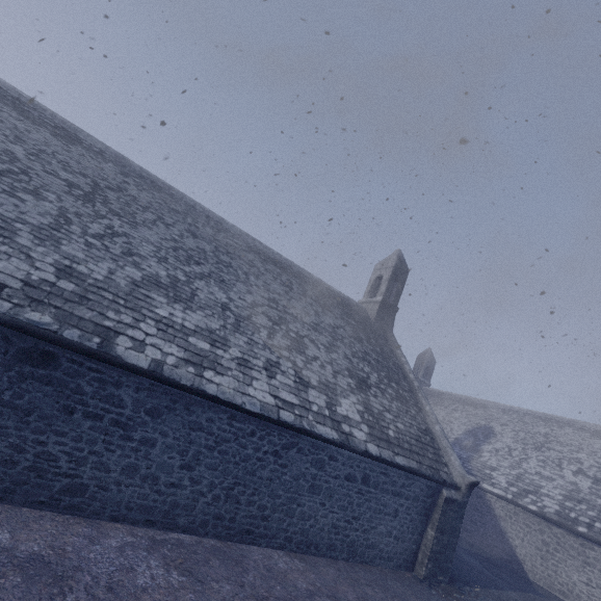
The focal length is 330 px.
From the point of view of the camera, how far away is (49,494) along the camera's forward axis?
5.94m

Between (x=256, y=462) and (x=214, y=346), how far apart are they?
2950 mm

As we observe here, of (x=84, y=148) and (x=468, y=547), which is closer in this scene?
(x=84, y=148)

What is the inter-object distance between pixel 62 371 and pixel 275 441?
15.4 feet

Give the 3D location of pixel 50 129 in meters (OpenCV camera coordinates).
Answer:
(-8.17, -5.57, 11.29)

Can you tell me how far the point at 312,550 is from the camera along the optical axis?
834cm

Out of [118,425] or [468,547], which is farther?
[468,547]

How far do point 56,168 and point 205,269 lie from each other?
16.0ft

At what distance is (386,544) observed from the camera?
9.48m

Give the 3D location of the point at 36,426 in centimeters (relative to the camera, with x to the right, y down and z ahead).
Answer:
(-468, 226, 593)

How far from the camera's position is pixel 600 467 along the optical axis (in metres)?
17.3

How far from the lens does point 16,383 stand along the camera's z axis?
5843 mm

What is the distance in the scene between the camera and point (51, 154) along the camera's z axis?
400 inches

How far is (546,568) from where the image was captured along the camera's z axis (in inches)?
571

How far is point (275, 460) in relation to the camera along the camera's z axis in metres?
8.00

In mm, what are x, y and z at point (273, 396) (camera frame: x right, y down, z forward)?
(-665, 2466, 8392)

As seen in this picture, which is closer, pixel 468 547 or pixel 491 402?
pixel 468 547

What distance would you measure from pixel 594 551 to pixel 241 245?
65.0ft

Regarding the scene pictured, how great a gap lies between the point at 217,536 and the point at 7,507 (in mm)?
3936

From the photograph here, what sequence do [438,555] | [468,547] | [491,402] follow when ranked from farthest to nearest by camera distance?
[491,402] → [468,547] → [438,555]

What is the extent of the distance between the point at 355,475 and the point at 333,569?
87.1 inches

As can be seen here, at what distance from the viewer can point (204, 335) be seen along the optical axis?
27.6 feet

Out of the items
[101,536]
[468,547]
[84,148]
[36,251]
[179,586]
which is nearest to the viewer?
[179,586]
